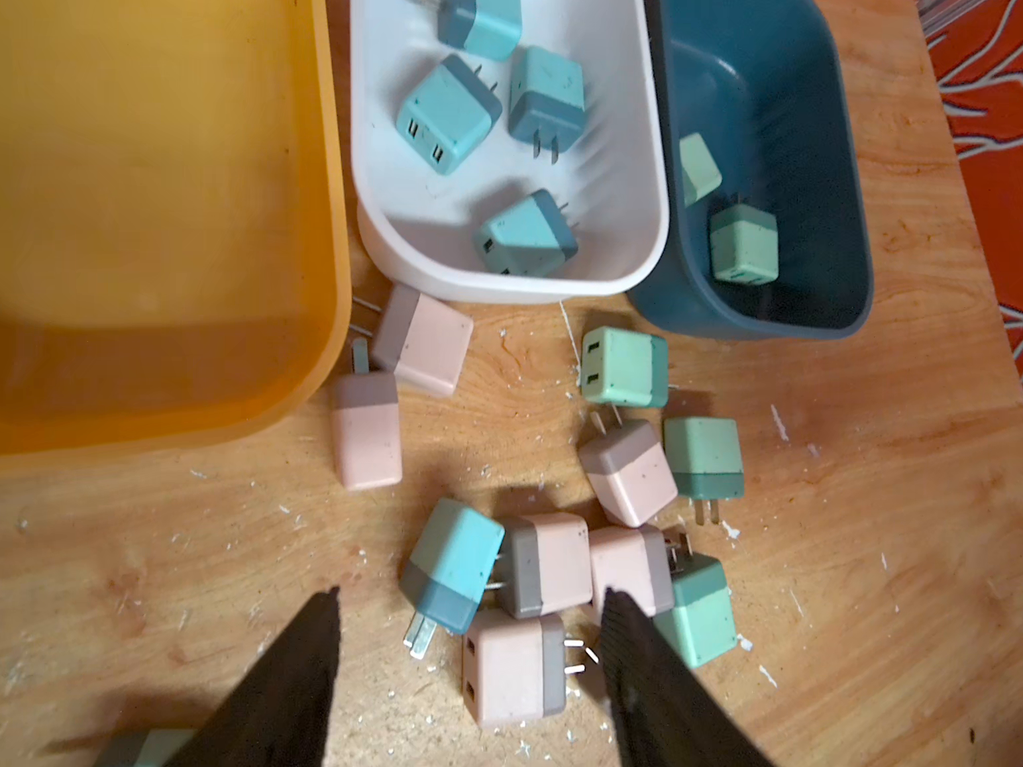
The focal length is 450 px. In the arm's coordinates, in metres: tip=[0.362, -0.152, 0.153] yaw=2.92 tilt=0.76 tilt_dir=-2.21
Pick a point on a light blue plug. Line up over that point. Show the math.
Light blue plug: at (451, 112)
Spot straight below the gripper: (365, 529)
Error right in the image: about 0.031 m
Error up in the image: about 0.201 m
Image right, in the arm's axes = (cos(yaw), sin(yaw)) = (cos(2.92), sin(2.92)) = (-0.976, 0.220)
Image up, in the arm's axes = (-sin(yaw), cos(yaw)) = (-0.220, -0.976)
Move = error right * image right + error up * image up = 0.031 * (-0.976, 0.220) + 0.201 * (-0.220, -0.976) = (-0.074, -0.189) m
Target = tip + move = (0.362, -0.152) + (-0.074, -0.189) = (0.288, -0.341) m
Distance to move = sqrt((-0.074)^2 + (-0.189)^2) = 0.203 m
Lined up before the move (within 0.02 m)? 0.203 >= 0.02, so no
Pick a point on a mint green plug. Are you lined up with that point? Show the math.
Mint green plug: at (743, 228)
Spot straight below the gripper: (365, 529)
Error right in the image: about 0.243 m
Error up in the image: about 0.178 m
Image right, in the arm's axes = (cos(yaw), sin(yaw)) = (cos(2.92), sin(2.92)) = (-0.976, 0.220)
Image up, in the arm's axes = (-sin(yaw), cos(yaw)) = (-0.220, -0.976)
Move = error right * image right + error up * image up = 0.243 * (-0.976, 0.220) + 0.178 * (-0.220, -0.976) = (-0.276, -0.120) m
Target = tip + move = (0.362, -0.152) + (-0.276, -0.120) = (0.086, -0.272) m
Distance to move = sqrt((-0.276)^2 + (-0.120)^2) = 0.301 m
Lined up (within 0.02 m)? 0.301 >= 0.02, so no
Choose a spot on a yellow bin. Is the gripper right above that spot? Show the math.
Yellow bin: at (89, 291)
Spot straight below the gripper: (365, 529)
Error right in the image: about -0.123 m
Error up in the image: about 0.096 m
Image right, in the arm's axes = (cos(yaw), sin(yaw)) = (cos(2.92), sin(2.92)) = (-0.976, 0.220)
Image up, in the arm's axes = (-sin(yaw), cos(yaw)) = (-0.220, -0.976)
Move = error right * image right + error up * image up = -0.123 * (-0.976, 0.220) + 0.096 * (-0.220, -0.976) = (0.099, -0.121) m
Target = tip + move = (0.362, -0.152) + (0.099, -0.121) = (0.461, -0.273) m
Distance to move = sqrt(0.099^2 + (-0.121)^2) = 0.156 m
Lined up (within 0.02 m)? 0.156 >= 0.02, so no
